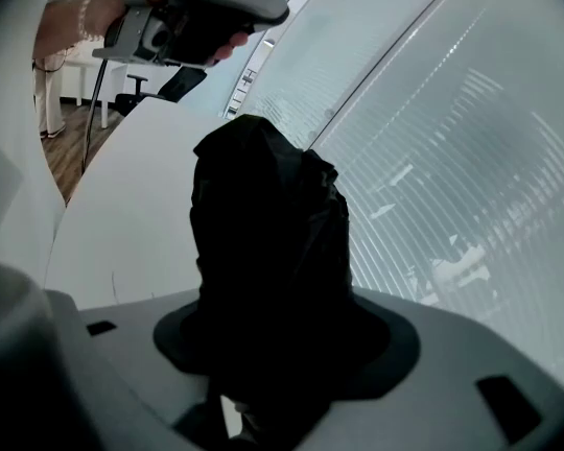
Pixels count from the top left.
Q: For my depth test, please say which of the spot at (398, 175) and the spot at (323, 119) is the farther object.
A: spot at (323, 119)
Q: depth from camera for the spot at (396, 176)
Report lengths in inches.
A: 13.2
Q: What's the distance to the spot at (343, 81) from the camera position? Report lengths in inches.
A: 16.2
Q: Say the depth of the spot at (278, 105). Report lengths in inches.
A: 28.2
